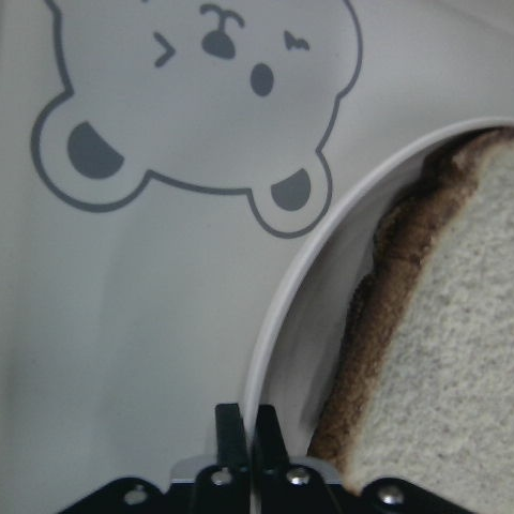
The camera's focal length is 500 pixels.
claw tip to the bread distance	6.4 cm
